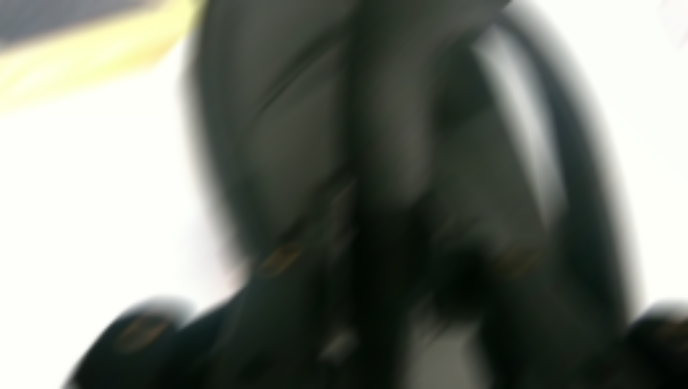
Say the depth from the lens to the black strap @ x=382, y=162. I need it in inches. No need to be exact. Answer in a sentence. The z-distance from the camera to the black strap @ x=382, y=162 is 4 inches.
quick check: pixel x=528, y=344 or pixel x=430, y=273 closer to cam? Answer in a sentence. Looking at pixel x=528, y=344 and pixel x=430, y=273, the camera sits closer to pixel x=528, y=344.
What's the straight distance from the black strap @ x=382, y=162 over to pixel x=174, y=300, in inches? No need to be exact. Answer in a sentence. The vector from the black strap @ x=382, y=162 to pixel x=174, y=300 has a length of 11 inches.
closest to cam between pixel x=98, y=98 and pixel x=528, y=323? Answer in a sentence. Comparing pixel x=98, y=98 with pixel x=528, y=323, the nearer to the camera is pixel x=528, y=323.
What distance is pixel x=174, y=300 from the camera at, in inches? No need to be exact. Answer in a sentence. From where the picture was taken, pixel x=174, y=300 is about 12 inches away.
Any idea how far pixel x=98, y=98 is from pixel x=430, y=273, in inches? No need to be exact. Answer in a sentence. The distance from pixel x=98, y=98 to pixel x=430, y=273 is 13 inches.
